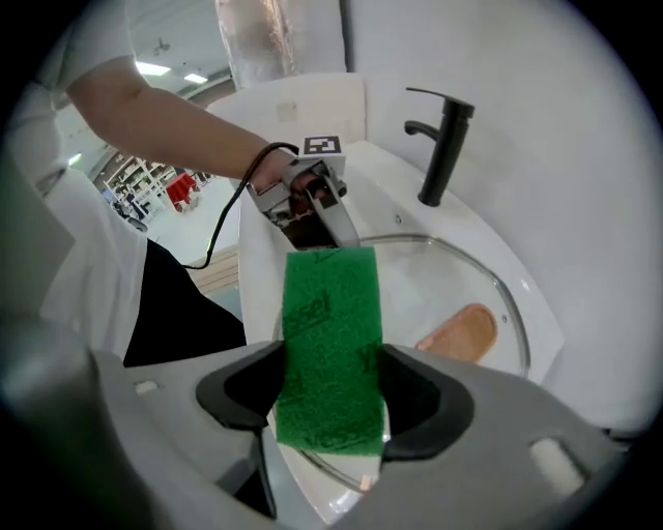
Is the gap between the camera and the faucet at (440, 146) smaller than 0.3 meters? yes
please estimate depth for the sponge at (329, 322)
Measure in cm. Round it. 10
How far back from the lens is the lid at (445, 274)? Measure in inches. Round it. 8
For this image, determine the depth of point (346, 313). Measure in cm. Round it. 10
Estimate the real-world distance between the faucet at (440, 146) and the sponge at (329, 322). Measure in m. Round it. 0.28
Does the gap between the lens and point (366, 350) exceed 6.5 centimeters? yes
